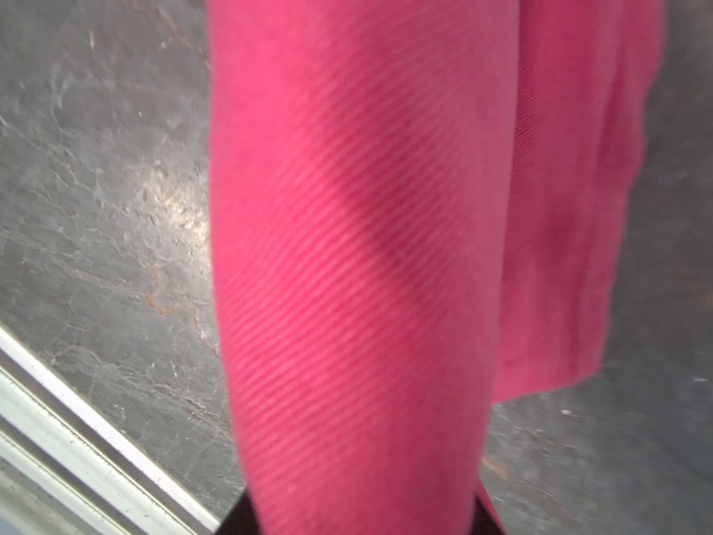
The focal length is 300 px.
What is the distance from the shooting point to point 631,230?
0.177 metres

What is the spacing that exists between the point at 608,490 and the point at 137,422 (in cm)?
32.5

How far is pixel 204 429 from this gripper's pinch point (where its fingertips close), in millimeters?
132

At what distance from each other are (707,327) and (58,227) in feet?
1.275

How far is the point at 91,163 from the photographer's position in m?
0.143

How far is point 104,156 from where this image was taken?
0.468 feet

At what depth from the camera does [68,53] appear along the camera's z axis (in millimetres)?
132

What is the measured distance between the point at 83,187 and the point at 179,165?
4.7 cm

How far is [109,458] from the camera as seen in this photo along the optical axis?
18.1 centimetres

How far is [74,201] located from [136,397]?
0.337 ft

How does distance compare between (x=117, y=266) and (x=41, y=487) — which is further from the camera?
(x=41, y=487)

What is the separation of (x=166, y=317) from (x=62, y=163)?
3.25 inches

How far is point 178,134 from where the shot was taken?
5.65 inches

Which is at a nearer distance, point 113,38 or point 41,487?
point 113,38

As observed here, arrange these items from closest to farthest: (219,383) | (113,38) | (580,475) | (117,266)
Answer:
(113,38), (117,266), (219,383), (580,475)

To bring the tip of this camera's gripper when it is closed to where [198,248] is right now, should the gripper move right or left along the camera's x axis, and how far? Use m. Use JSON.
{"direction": "left", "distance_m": 0.084}

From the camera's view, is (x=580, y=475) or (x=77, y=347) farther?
(x=580, y=475)

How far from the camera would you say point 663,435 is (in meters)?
0.217

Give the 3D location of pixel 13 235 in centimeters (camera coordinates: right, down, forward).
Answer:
(-16.8, -1.5, 14.7)

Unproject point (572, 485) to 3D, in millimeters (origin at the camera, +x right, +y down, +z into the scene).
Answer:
(157, 148, 219)

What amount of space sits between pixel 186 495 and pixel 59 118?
0.679 feet

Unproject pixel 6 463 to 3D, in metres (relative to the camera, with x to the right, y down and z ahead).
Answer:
(-0.201, 0.105, 0.175)

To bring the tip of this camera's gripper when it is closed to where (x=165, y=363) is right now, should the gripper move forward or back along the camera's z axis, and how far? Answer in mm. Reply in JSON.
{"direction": "forward", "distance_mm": 73}

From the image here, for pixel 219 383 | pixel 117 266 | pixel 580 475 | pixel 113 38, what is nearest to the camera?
pixel 113 38

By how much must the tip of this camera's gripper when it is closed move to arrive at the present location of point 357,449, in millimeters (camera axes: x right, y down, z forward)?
(-1, -19, -44)

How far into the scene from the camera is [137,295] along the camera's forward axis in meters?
0.159

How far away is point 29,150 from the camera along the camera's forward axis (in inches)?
5.48
